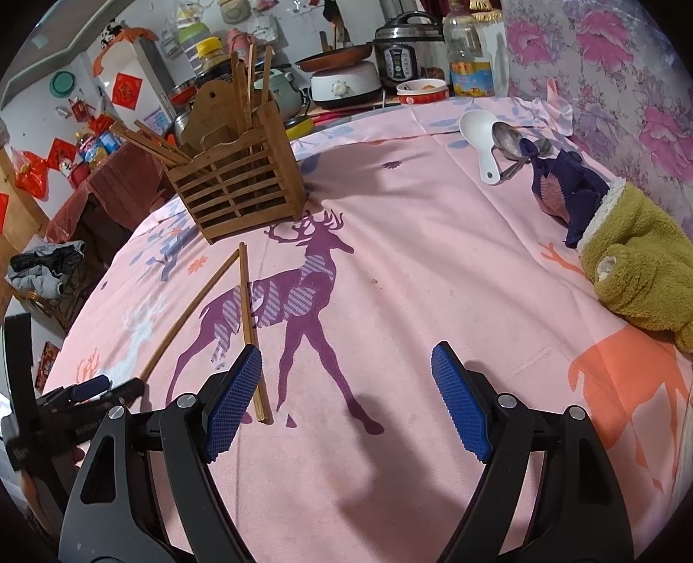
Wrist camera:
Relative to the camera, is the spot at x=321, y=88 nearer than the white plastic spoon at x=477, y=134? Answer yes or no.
No
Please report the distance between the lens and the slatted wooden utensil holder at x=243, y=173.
264 mm
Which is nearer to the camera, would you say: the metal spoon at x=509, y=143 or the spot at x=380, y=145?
The metal spoon at x=509, y=143
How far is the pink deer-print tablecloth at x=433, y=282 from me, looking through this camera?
178 mm
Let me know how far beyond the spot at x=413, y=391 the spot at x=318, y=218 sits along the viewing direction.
151 mm
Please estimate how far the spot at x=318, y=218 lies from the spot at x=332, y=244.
57 mm
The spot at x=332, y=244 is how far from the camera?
243 mm
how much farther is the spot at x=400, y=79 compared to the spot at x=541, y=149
363 mm
